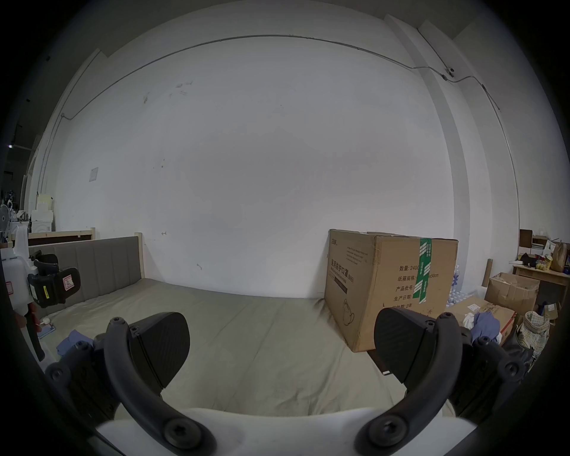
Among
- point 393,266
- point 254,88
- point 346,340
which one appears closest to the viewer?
point 393,266

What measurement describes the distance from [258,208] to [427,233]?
1472 mm

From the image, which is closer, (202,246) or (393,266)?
(393,266)

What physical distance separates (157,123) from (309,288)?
6.471 ft

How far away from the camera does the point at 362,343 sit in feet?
1.793

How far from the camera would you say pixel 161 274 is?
1118mm

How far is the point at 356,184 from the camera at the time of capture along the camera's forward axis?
3.733 feet

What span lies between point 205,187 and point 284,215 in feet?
2.022

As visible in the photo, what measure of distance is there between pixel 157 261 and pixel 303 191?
1290 mm

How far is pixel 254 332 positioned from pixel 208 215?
834 mm

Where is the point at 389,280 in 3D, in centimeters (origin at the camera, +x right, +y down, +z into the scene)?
(39.0, 19.7, 53.6)

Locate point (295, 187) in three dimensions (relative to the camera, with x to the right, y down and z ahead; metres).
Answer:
(0.069, -0.283, 1.133)

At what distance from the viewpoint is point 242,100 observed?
1.104 m

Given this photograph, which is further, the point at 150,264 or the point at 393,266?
the point at 150,264

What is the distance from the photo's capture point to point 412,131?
112.9 centimetres

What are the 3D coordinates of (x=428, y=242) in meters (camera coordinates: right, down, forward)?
(0.597, 0.059, 0.536)

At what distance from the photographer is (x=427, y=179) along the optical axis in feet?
3.759

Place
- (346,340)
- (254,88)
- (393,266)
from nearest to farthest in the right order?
(393,266) < (346,340) < (254,88)

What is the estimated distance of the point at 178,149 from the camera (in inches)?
43.47

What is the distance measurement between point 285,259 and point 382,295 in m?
0.711

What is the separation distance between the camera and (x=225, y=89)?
1097mm

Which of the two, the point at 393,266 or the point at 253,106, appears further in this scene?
the point at 253,106

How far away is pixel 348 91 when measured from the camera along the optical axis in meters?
1.111
